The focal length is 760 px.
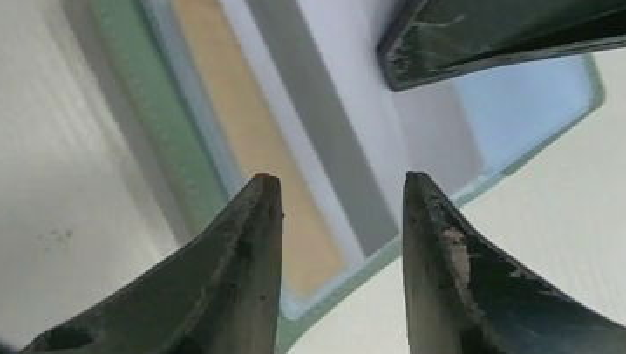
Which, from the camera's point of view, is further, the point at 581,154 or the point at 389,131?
the point at 581,154

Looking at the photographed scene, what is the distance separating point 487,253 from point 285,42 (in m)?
0.11

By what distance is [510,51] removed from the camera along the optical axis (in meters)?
0.20

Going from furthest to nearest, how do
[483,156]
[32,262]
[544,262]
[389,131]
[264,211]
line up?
[544,262] → [483,156] → [389,131] → [32,262] → [264,211]

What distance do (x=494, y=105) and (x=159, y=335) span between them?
0.571 ft

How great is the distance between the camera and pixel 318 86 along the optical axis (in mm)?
200

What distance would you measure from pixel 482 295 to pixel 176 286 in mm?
36

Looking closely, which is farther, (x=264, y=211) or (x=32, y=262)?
(x=32, y=262)

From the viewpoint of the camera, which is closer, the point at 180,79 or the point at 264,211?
the point at 264,211

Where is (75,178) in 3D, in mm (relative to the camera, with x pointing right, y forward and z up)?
(-55, 178, 0)

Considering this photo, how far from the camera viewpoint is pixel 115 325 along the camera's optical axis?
0.08 m

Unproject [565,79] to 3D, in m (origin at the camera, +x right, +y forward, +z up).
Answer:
(0.087, 0.253, 0.033)

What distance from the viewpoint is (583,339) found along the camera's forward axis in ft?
0.23

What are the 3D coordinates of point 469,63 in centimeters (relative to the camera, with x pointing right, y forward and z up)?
(4.2, 19.8, 3.0)

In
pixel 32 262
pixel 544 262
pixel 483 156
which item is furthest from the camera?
pixel 544 262

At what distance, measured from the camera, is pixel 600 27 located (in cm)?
18.9

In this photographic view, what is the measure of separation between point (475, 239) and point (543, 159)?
162 mm

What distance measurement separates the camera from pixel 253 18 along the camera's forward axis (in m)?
0.19

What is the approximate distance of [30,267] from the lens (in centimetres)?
17.4

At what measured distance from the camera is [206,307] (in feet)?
0.28

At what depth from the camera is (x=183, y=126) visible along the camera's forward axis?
0.18 m

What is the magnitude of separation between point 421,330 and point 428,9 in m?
0.11

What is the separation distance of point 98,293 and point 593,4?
142 millimetres
